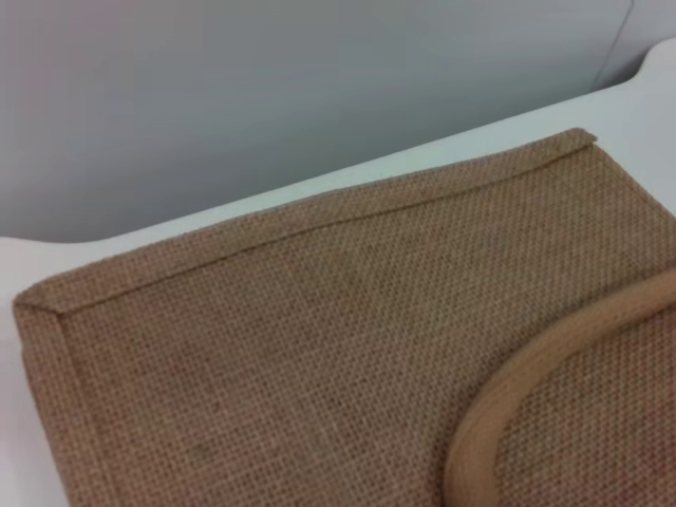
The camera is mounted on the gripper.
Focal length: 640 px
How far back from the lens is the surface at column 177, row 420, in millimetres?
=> It's about 216 mm away.
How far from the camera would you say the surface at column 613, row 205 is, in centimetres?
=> Around 28.4 cm.
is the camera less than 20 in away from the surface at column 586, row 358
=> yes
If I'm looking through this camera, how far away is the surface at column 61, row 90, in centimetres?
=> Estimated at 24.9 cm.
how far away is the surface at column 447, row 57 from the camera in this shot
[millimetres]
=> Roughly 325 mm from the viewpoint.
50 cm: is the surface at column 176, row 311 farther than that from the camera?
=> no
